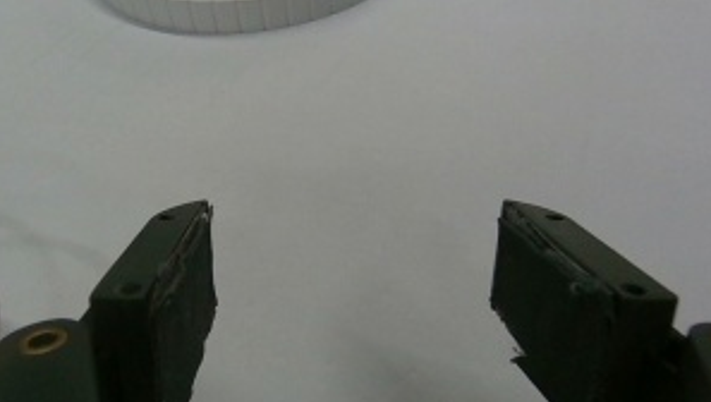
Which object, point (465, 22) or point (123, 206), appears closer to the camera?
point (123, 206)

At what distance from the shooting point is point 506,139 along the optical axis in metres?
0.185

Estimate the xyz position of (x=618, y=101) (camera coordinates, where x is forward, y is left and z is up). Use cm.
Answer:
(19.8, -9.5, 3.6)

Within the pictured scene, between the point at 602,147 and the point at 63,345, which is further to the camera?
the point at 602,147

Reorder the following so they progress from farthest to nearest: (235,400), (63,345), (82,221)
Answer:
1. (82,221)
2. (235,400)
3. (63,345)

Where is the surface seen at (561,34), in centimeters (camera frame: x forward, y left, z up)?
(22.1, -8.4, 6.8)

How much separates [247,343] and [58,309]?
0.057 meters

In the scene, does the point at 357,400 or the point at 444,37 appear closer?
the point at 357,400

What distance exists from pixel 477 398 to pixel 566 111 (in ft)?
0.368

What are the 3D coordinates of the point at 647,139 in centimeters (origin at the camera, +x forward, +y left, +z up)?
(18.6, -9.9, 2.1)

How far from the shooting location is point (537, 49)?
21.6 centimetres

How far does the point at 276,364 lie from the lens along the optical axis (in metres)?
0.135

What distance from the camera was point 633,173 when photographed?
17.7 centimetres

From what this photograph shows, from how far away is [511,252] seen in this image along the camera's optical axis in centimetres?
9.6

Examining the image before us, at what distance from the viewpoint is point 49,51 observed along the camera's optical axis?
213 mm

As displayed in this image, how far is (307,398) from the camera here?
130 millimetres

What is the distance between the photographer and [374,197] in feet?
0.554

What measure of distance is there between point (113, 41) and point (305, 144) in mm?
106

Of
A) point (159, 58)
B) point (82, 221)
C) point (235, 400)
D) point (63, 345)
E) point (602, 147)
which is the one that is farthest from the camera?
point (159, 58)

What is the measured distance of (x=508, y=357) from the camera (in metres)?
0.138

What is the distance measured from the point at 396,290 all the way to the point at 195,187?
7.4 cm

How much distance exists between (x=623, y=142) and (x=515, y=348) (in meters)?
0.089

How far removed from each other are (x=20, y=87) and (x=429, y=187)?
16.7 cm
